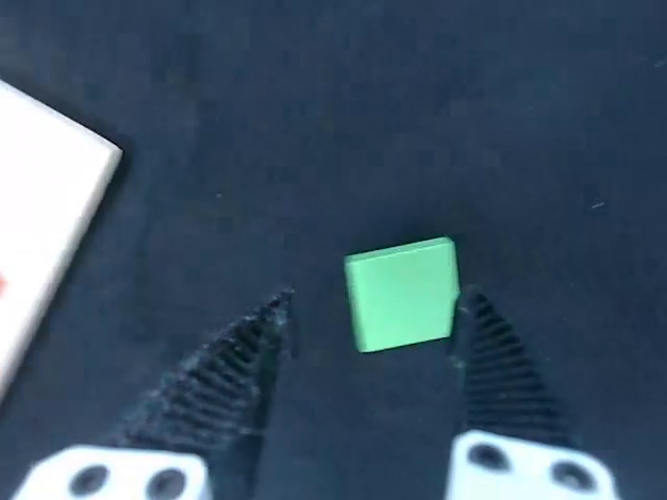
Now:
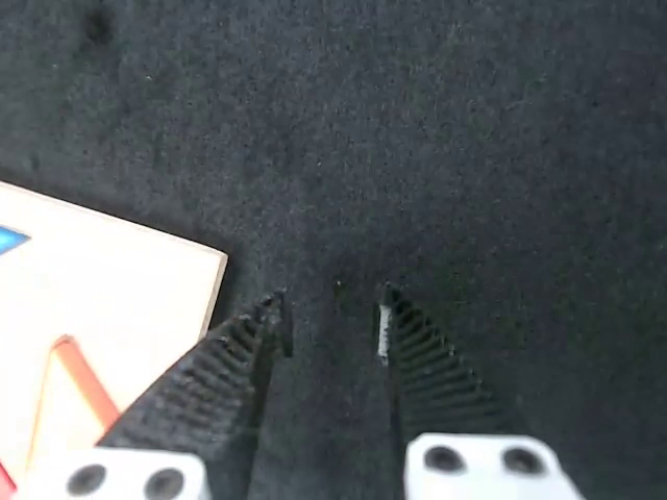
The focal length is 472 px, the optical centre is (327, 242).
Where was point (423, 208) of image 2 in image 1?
[300, 147]
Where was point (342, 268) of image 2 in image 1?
[219, 182]
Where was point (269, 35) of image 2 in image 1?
out of view
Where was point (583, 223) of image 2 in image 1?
[425, 191]
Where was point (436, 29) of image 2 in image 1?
out of view
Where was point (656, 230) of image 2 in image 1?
[479, 210]
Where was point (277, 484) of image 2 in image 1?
[128, 352]
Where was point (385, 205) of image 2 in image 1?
[267, 136]
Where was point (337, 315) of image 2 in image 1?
[207, 221]
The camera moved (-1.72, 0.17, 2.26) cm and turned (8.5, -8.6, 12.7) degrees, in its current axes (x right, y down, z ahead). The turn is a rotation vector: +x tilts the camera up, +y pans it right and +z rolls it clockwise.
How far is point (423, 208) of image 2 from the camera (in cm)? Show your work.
In image 1: (300, 147)
Lens distortion: small
With the camera's turn undone = (300, 147) rotated by (-8.5, 8.6, -12.7) degrees = (358, 218)
Disparity in x = 358 - 423 = -65 px
Pixels from centre = 358 - 327 = 31 px
Depth = (focal length * move right - pixels from centre * move ahead) / disparity = (472 * (-1.72) - 31 * 2.26) / (-65) = (-811.84 - 70.06) / (-65) = -881.9 / (-65) = 13.6 cm
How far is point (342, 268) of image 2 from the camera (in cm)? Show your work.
In image 1: (219, 182)
Lens distortion: small
With the camera's turn undone = (219, 182) rotated by (-8.5, 8.6, -12.7) degrees = (289, 269)
Disparity in x = 289 - 342 = -53 px
Pixels from centre = 289 - 327 = -38 px
Depth = (focal length * move right - pixels from centre * move ahead) / disparity = (472 * (-1.72) - (-38) * 2.26) / (-53) = (-811.84 - (-85.88)) / (-53) = -725.96 / (-53) = 13.7 cm
